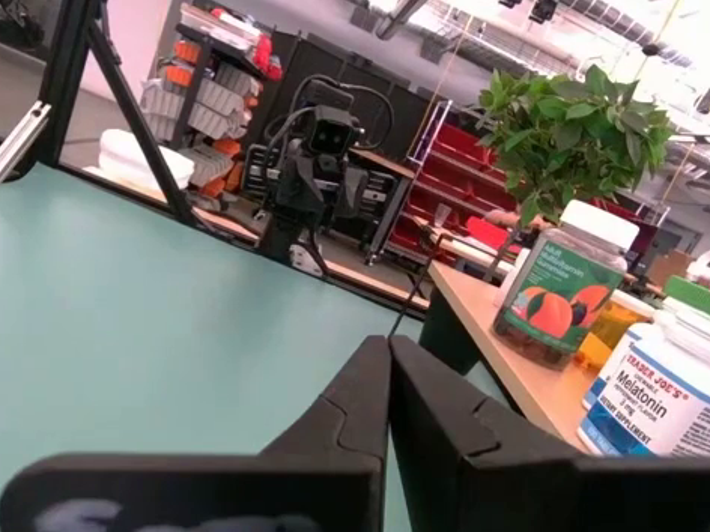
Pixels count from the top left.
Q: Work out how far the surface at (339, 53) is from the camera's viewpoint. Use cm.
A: It's about 380.4cm away.
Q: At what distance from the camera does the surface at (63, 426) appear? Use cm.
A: It's roughly 30.4cm from the lens.
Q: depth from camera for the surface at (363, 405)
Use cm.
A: The surface at (363, 405) sits about 7.1cm away.
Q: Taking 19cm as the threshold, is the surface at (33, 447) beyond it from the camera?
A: Yes.
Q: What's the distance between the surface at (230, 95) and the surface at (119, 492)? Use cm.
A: It's about 274.7cm.
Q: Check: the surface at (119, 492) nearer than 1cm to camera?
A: No.
